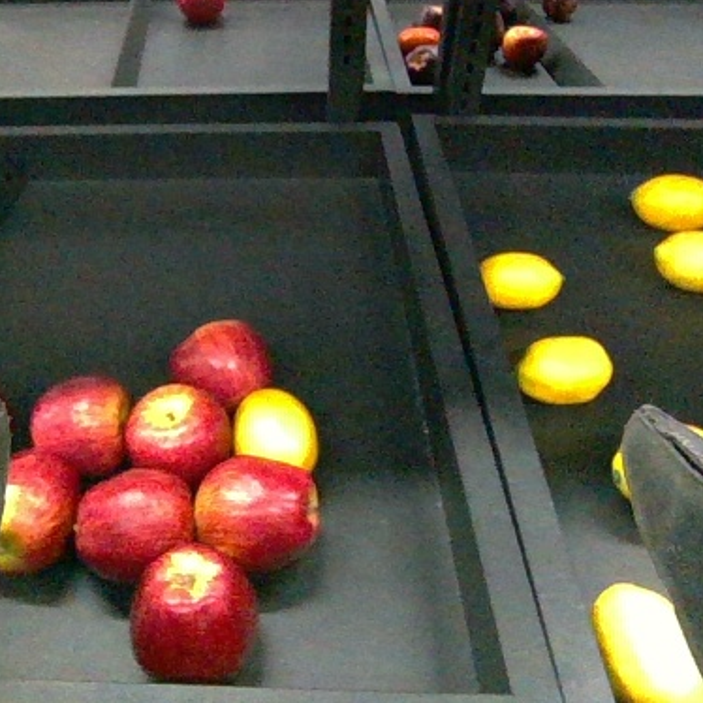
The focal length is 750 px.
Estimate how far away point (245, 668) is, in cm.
47.1
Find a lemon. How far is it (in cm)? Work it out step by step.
Location: (564, 369)
Edges: (564, 337), (564, 403)
Span in the image = 403 - 337 = 66 px
Actual span ~ 5.6 cm
Distance = focal length * actual span / span in the image = 750 * 5.6 / 66 = 63.6 cm
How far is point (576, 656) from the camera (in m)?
0.405
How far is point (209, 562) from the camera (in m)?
0.454
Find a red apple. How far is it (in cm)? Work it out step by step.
Location: (192, 623)
Edges: (132, 612), (256, 612)
Span in the image = 256 - 132 = 124 px
Actual span ~ 7.3 cm
Distance = focal length * actual span / span in the image = 750 * 7.3 / 124 = 44.2 cm
